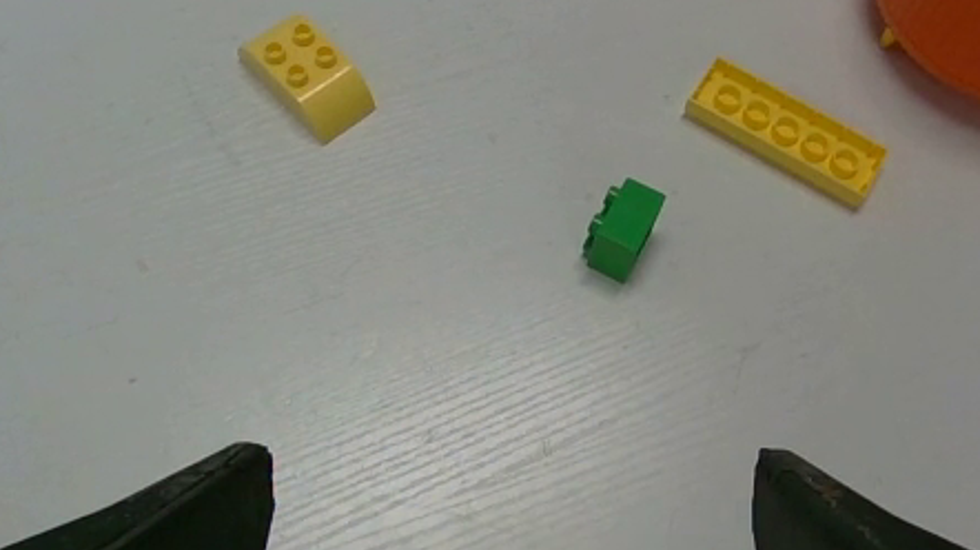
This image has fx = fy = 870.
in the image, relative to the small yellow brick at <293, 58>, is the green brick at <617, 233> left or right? right
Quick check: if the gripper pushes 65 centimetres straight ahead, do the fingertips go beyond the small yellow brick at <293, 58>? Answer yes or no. yes
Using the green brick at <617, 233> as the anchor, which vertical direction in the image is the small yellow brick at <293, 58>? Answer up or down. up
